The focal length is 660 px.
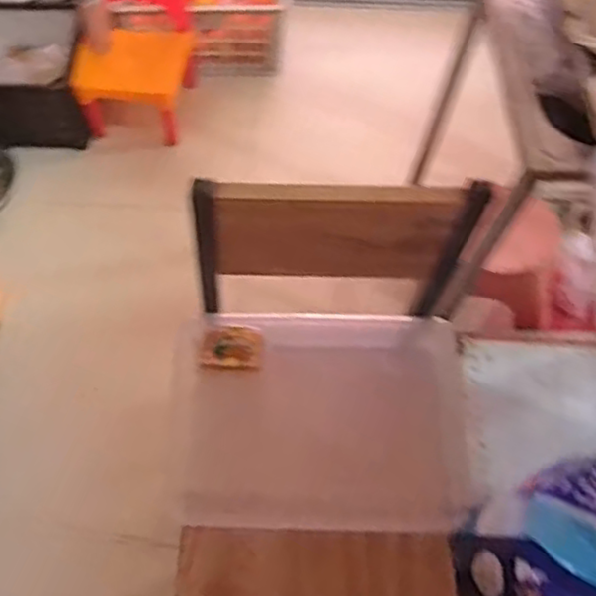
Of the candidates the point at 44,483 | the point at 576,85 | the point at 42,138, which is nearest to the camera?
the point at 576,85

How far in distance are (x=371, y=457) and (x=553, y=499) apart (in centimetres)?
25.3

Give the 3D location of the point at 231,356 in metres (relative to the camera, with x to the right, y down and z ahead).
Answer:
(-0.097, 0.076, 0.947)

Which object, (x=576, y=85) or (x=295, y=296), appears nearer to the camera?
(x=576, y=85)

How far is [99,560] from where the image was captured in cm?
135.2

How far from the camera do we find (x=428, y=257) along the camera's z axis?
91.0 centimetres

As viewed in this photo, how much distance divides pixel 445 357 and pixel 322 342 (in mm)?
181

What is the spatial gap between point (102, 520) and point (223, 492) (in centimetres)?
48.5

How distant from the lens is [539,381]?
53.41 inches

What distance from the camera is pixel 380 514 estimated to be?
1.01 meters

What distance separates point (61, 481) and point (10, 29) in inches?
43.72

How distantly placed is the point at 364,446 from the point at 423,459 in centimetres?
8.6

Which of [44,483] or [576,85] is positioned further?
[44,483]

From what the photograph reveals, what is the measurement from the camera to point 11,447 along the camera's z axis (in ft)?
4.84

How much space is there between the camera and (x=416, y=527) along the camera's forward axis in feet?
3.31

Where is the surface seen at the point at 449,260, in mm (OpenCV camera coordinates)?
(198, -57, 908)

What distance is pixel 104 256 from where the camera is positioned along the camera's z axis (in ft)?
5.57

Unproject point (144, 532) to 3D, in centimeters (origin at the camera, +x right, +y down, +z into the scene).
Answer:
(-30.7, 44.8, 134.6)

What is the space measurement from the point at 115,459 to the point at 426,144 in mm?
930

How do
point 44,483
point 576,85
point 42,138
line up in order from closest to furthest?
point 576,85 → point 44,483 → point 42,138

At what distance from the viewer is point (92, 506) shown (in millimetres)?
1399

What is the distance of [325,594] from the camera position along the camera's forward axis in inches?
39.20
